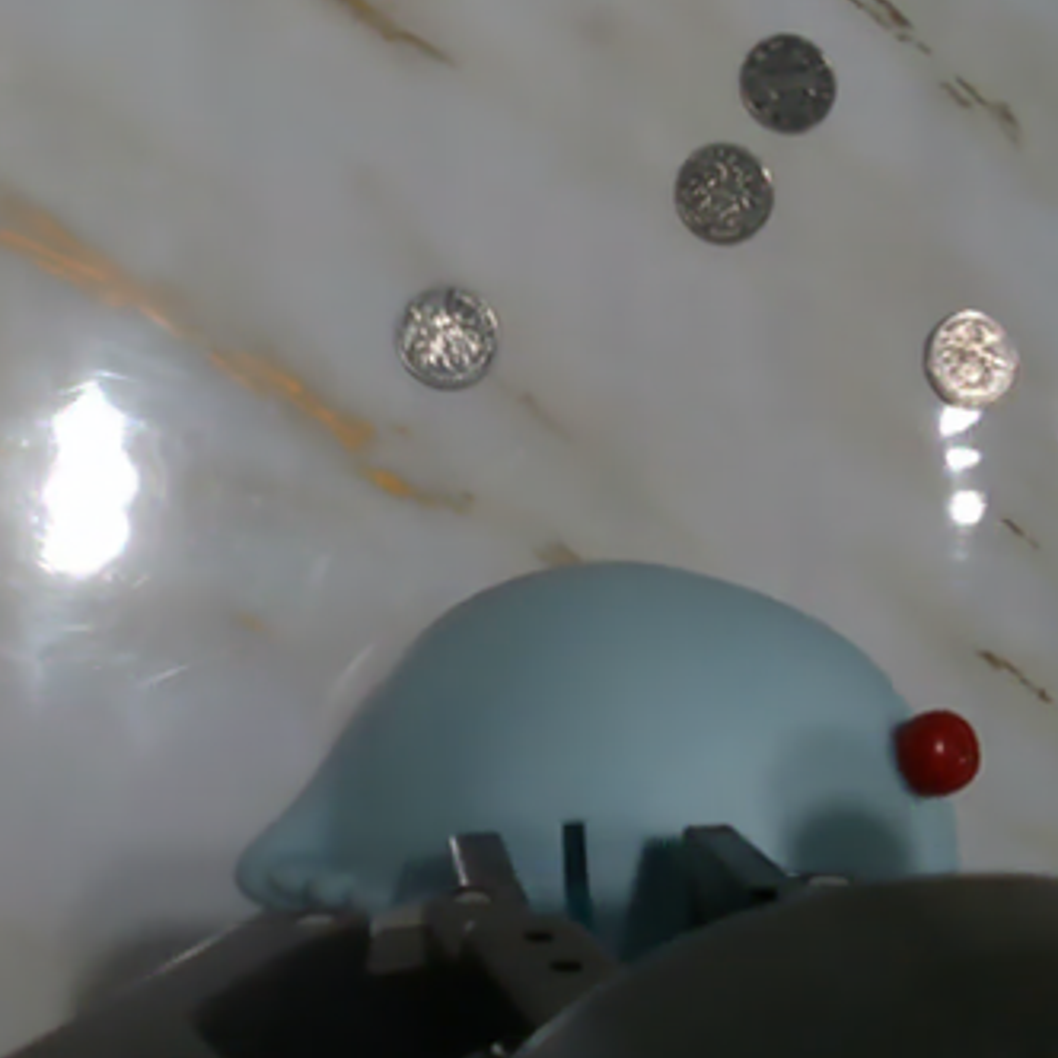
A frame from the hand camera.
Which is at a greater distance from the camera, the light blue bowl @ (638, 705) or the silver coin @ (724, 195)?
Of the light blue bowl @ (638, 705) and the silver coin @ (724, 195), the more distant from the viewpoint is the silver coin.
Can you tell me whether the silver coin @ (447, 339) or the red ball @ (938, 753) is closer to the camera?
For the silver coin @ (447, 339) versus the red ball @ (938, 753), closer to the camera is the red ball.
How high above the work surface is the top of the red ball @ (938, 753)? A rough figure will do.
Measured up from the work surface, the highest point of the red ball @ (938, 753) is at 5 inches.
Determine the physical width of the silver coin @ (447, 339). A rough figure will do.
The silver coin @ (447, 339) is roughly 1 inch across.
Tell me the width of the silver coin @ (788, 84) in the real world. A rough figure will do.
The silver coin @ (788, 84) has a width of 1 inch.
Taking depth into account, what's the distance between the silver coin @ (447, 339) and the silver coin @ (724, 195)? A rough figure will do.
From the silver coin @ (447, 339) to the silver coin @ (724, 195) it is 3 inches.
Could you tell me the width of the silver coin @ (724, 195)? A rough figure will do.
The real-world width of the silver coin @ (724, 195) is close to 1 inch.
